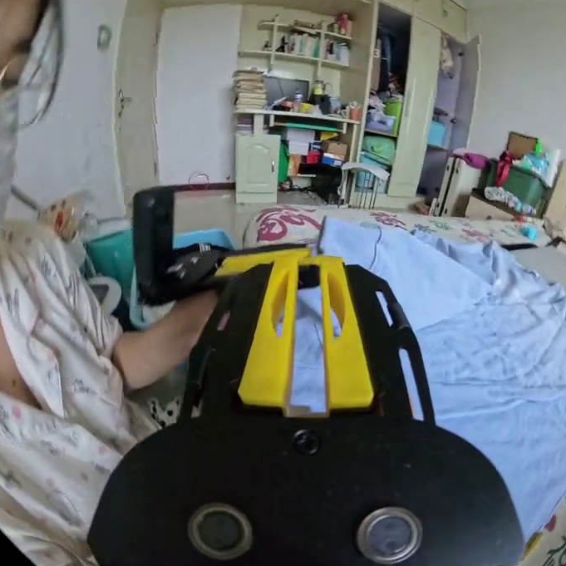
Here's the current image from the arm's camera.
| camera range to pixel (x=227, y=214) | 6.8 ft |
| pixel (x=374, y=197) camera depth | 7.7 ft |
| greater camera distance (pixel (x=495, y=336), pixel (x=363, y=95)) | pixel (x=363, y=95) |
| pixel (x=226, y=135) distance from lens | 7.5 ft |
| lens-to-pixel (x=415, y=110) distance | 5.9 ft |
